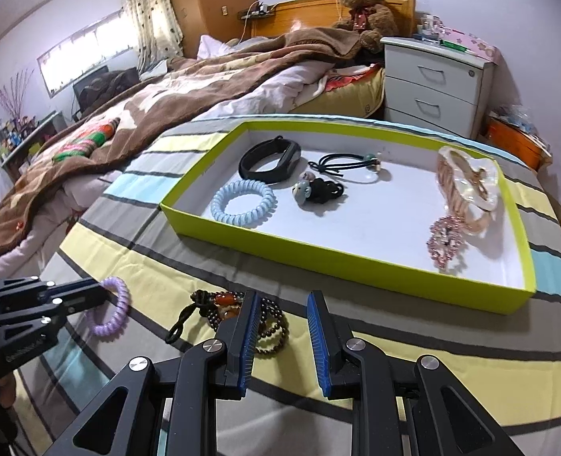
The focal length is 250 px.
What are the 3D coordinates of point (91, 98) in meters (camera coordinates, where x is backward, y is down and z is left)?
(-1.500, -1.195, 1.703)

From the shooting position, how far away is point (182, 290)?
0.531 feet

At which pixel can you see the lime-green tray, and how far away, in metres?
(347, 257), 0.127 metres

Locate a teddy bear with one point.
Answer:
[367,4]

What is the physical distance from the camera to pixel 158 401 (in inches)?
2.36

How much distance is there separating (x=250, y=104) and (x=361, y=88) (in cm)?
48.4

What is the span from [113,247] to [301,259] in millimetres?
188

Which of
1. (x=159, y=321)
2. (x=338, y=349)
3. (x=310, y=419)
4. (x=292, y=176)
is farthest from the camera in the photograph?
(x=292, y=176)

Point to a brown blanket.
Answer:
[163, 100]

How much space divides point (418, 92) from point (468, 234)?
0.829 m

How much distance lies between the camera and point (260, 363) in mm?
122

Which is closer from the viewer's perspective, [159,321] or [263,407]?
[263,407]

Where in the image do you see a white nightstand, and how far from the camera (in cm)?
(435,80), 61.5 cm

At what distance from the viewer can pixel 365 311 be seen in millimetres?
133

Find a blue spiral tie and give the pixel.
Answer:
[243, 202]

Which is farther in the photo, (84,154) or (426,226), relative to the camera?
(84,154)

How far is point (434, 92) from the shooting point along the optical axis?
0.649 meters

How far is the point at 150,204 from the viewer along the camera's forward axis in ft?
0.787

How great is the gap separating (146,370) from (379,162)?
0.714 feet

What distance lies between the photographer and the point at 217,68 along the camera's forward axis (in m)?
1.048

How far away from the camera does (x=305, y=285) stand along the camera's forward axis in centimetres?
15.2

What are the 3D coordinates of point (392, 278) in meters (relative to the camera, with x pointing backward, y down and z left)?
(-0.125, 0.028, -0.062)
